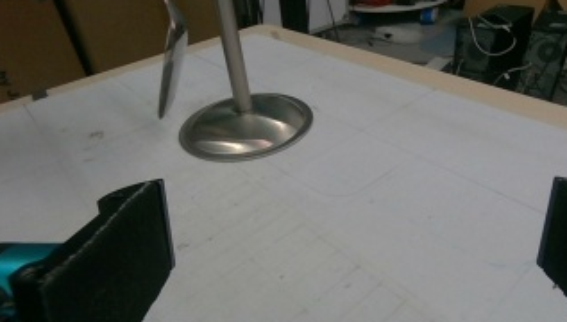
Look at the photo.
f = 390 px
How far off is the surface at (378, 40) from the surface at (535, 0)? Write numbers in words.
ninety-three centimetres

Out of the surface at (136, 203) and the surface at (296, 272), which one is the farther away?
the surface at (296, 272)

Check: the surface at (435, 11) nearer than 200 centimetres to camera? True or false?
false

In this photo, does the surface at (344, 279) lie less than 17 centimetres from the point the shot was taken from? True or false?
false

The surface at (378, 40) — depth? Write numbers in words.
two hundred sixty centimetres

How much farther off is the surface at (535, 0) than the surface at (480, 110)? Write numbers in words.
one hundred fifty-six centimetres

Compute the norm of the vector from the surface at (136, 203) to the surface at (296, 272). Write numbers in words.
twenty centimetres

